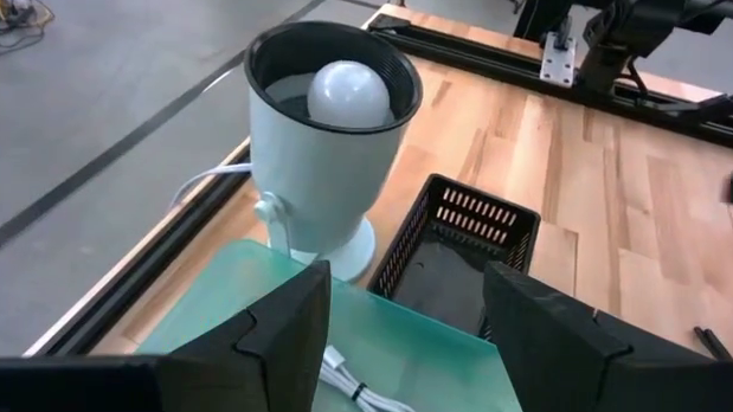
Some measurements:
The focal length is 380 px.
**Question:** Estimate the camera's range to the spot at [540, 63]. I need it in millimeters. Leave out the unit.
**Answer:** 635

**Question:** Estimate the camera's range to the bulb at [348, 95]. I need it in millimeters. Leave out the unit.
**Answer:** 246

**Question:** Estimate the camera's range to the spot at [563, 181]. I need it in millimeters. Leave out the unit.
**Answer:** 474

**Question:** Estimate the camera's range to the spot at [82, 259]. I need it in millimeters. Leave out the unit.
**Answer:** 1278

